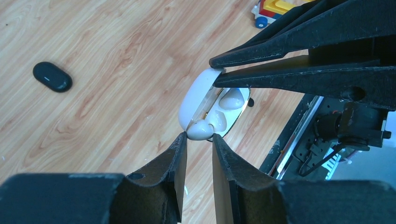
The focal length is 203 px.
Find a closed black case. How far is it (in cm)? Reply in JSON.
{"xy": [52, 76], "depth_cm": 35.3}
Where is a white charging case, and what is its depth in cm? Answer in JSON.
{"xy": [196, 95], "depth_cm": 14.3}
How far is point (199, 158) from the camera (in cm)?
41.8
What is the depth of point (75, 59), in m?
0.39
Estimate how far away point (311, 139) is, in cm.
47.1
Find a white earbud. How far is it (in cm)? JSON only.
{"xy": [201, 130], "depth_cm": 14.8}
